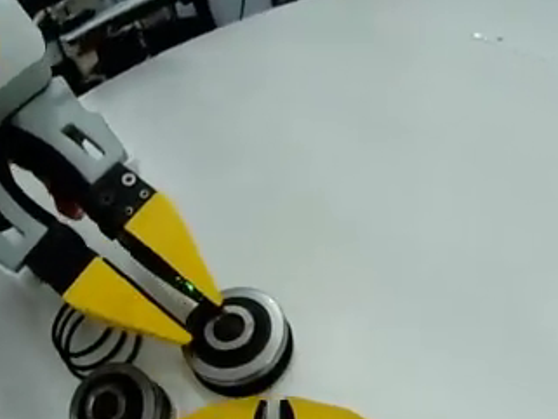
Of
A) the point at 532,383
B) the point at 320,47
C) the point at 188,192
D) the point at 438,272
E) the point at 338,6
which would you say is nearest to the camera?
the point at 532,383

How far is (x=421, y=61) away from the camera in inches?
13.35

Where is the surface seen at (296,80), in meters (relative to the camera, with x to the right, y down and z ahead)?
(0.017, -0.127, 0.347)

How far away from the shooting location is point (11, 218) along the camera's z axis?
0.116 meters

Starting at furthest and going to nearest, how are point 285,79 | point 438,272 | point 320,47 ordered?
point 320,47, point 285,79, point 438,272

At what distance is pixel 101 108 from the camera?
1.400 ft

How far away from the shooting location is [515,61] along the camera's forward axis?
0.317m

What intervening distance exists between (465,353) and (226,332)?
0.307 feet

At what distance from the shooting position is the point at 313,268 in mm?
172

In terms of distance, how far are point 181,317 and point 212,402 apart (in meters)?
0.047

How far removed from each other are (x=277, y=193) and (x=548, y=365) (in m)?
0.171

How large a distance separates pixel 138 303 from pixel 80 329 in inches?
2.93

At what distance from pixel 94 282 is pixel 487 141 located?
0.244 meters

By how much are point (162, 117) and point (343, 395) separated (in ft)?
1.016

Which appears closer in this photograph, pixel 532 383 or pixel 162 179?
pixel 532 383

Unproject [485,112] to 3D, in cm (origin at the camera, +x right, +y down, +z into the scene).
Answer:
(16.2, -7.7, 24.9)

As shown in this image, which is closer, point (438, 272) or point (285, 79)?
point (438, 272)

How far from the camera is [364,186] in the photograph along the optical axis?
209 millimetres

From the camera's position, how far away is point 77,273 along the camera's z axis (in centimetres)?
12.0

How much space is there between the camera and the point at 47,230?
12.1 centimetres

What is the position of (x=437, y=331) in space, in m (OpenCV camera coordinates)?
(0.064, 0.049, 0.134)

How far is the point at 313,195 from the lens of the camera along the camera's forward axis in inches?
8.32

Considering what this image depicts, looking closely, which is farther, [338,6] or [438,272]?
[338,6]
